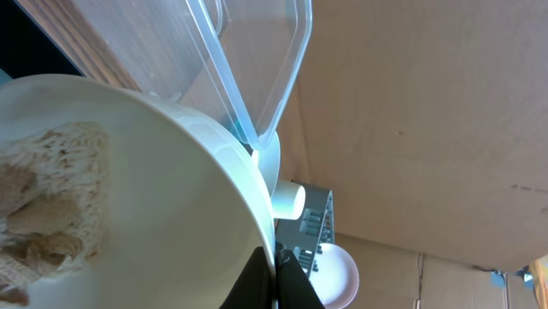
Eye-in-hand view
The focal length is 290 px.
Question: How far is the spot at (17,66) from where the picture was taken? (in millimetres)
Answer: 143 millimetres

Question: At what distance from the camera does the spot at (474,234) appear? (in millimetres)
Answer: 971 millimetres

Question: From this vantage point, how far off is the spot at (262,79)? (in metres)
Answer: 0.295 metres

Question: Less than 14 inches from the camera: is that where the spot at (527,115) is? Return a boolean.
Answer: false

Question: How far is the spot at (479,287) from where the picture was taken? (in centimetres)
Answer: 116.5 centimetres

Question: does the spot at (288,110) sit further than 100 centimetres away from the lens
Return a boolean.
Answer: false

